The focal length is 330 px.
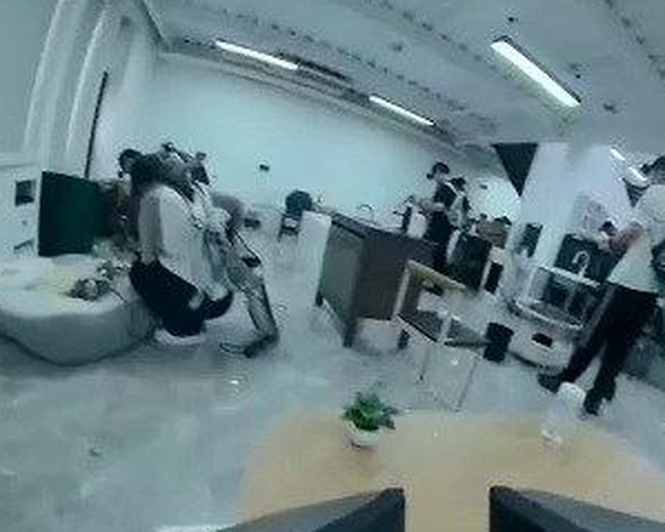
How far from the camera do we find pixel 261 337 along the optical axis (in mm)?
1942

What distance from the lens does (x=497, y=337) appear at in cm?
229.9

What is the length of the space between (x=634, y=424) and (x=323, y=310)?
256.1cm

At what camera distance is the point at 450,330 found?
144.9cm

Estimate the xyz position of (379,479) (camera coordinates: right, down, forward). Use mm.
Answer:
(60, 359, 495)

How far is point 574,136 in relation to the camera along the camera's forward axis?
3.796 metres

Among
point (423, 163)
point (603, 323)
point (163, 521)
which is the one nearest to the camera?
point (163, 521)

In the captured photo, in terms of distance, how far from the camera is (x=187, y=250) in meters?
1.630

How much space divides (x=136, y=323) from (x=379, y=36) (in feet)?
13.144

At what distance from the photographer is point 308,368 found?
175.4cm

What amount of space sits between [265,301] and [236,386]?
51.7cm

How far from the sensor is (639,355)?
95.22 inches

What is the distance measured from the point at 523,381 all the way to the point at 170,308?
2.238 metres

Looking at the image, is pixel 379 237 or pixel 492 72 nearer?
pixel 379 237

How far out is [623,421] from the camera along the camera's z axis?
1.525m

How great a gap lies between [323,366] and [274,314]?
2.430 feet

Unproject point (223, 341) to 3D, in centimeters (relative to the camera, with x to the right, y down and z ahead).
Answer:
(-61.2, 39.9, 188.2)

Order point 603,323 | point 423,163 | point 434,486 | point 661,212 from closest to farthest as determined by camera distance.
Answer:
point 434,486
point 661,212
point 603,323
point 423,163

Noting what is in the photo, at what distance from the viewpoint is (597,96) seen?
2.871 meters

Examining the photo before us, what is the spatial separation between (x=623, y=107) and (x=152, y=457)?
480.8 centimetres

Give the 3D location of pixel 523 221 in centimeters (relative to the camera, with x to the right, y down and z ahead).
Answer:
(298.1, -82.0, 478.5)

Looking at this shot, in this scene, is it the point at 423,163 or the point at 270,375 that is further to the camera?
the point at 423,163

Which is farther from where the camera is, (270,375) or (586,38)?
(586,38)
